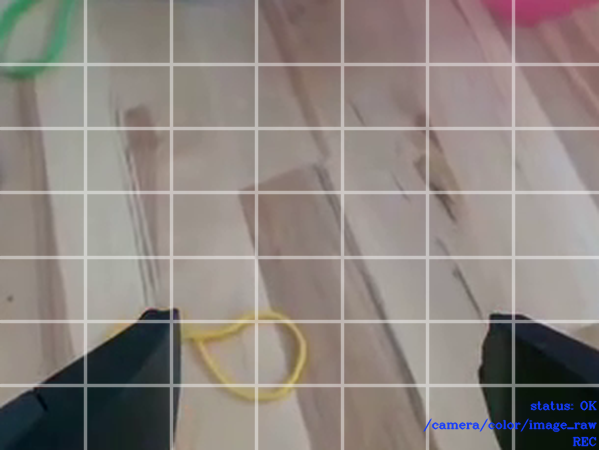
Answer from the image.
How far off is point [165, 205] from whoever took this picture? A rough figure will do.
29 centimetres

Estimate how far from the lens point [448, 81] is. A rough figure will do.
28 centimetres

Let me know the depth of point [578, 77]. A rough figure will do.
27 centimetres

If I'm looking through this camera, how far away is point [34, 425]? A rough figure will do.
7 centimetres

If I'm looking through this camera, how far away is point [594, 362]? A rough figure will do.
8 centimetres

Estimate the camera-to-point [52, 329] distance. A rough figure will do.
28 centimetres

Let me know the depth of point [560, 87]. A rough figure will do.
27 centimetres

